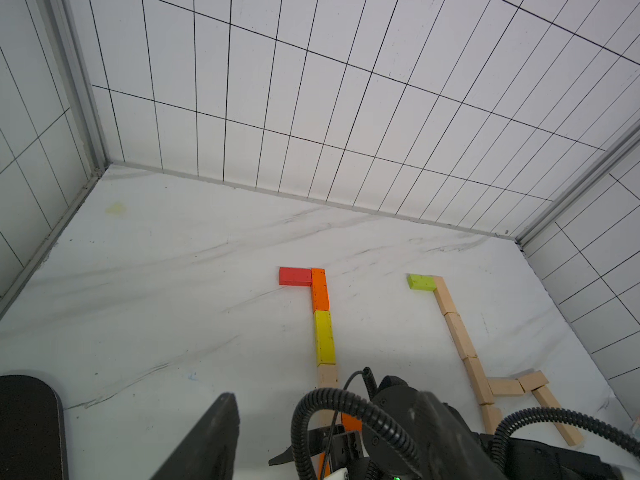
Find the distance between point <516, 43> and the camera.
526 mm
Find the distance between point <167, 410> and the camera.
359 mm
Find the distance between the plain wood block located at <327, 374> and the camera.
432 mm
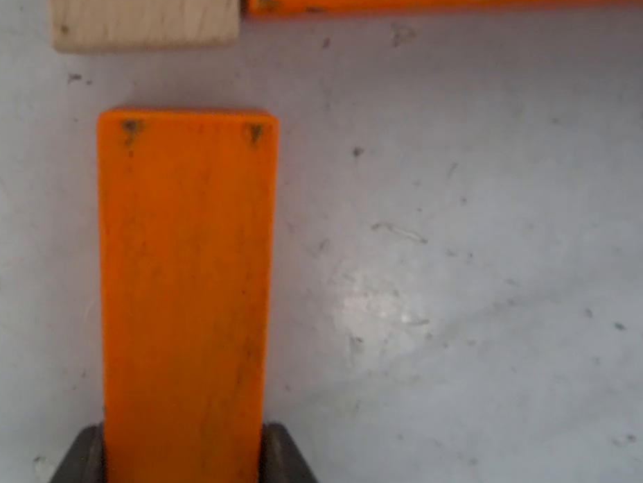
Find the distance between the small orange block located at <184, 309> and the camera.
76 mm
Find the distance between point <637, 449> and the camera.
118 mm
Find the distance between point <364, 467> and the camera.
110 mm
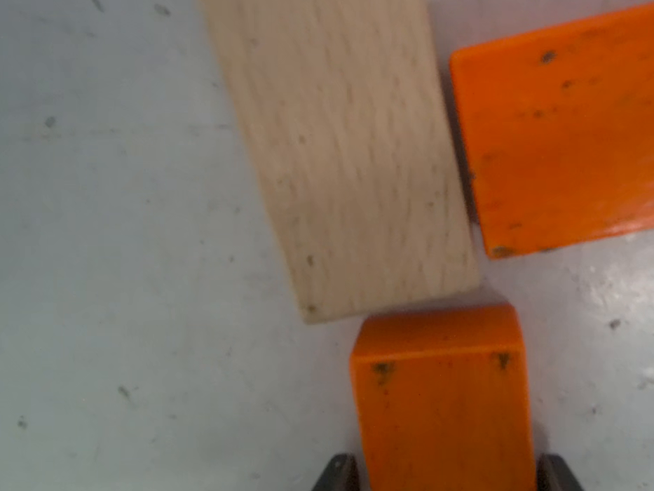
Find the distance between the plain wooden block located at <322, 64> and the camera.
62 mm
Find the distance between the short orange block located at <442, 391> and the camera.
75 mm
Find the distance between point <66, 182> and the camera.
93 mm
